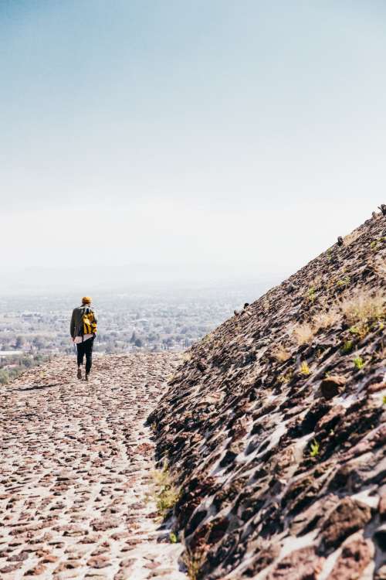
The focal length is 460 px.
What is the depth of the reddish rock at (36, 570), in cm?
580.7
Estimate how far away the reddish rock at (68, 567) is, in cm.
587.1
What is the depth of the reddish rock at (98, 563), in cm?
591.4
